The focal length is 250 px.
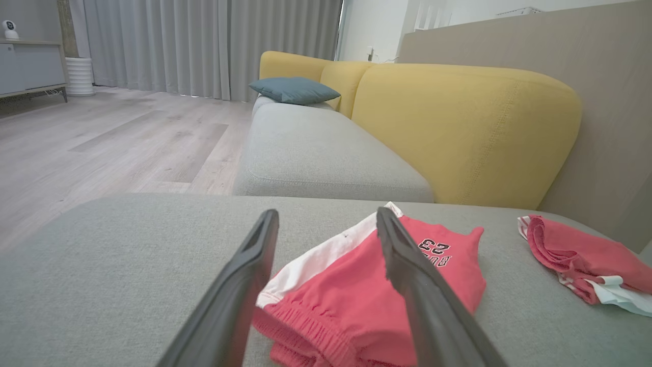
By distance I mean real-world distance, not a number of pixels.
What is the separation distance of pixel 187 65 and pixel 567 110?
12.592ft

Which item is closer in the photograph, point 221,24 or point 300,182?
point 300,182

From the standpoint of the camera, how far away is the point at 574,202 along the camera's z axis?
673mm

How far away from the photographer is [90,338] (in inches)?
7.45

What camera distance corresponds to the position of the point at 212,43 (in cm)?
312.8

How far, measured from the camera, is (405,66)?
1.144 meters

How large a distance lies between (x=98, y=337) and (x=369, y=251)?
25.0cm

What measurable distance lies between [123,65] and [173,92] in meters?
0.637

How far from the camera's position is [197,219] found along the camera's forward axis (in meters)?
0.351

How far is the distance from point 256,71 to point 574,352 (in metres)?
3.856

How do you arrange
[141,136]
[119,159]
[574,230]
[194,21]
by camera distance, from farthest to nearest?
1. [194,21]
2. [141,136]
3. [119,159]
4. [574,230]

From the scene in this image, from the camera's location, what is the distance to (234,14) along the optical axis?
3.056 meters

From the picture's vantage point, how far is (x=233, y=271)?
0.239 feet

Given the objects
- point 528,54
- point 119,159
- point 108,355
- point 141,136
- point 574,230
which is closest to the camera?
point 108,355

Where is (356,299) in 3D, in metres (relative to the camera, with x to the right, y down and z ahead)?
(0.025, 0.087, 0.204)

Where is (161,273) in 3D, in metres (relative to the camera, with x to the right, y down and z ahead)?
(-0.173, 0.083, 0.256)

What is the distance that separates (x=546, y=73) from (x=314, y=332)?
1052 mm

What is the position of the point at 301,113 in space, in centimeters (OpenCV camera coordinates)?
(-12.5, -41.0, 125.5)

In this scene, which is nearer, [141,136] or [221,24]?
[141,136]

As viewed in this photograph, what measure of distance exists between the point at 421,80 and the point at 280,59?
214.6cm

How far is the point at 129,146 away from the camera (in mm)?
1481

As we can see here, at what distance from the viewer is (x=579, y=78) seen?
26.51 inches

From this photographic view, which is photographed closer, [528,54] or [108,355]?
[108,355]
